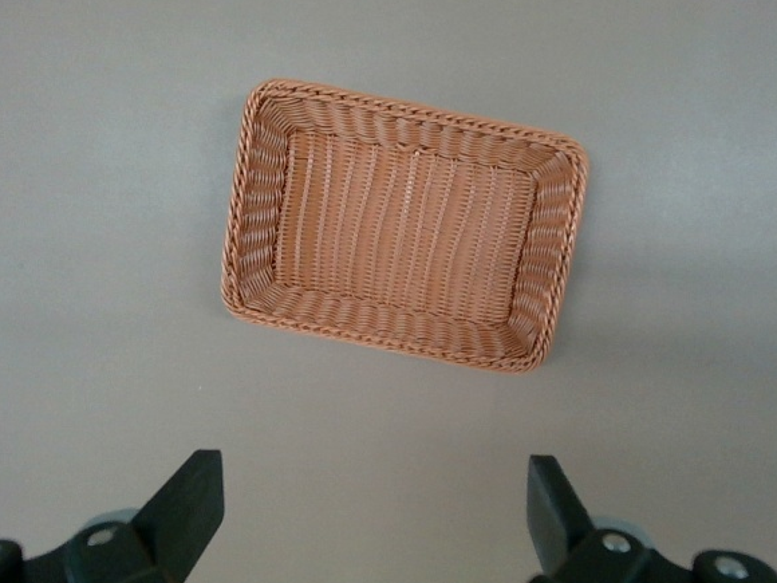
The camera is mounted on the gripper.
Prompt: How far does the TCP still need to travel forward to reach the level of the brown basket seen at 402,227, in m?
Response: 0.426 meters.

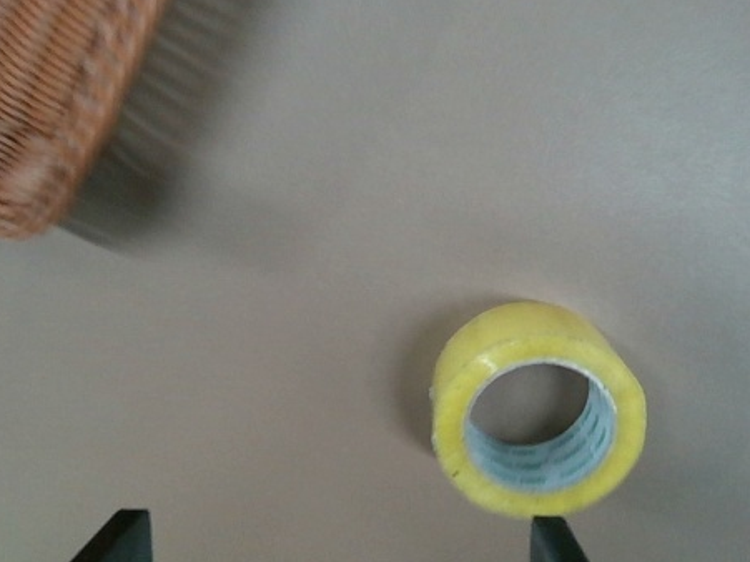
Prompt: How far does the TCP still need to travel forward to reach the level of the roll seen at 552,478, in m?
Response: 0.199 meters.

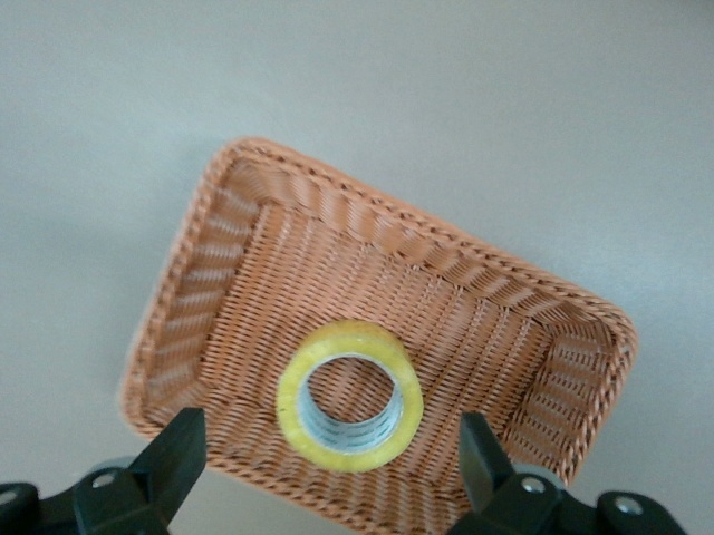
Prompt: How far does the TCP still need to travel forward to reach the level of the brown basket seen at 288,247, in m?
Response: 0.215 meters.

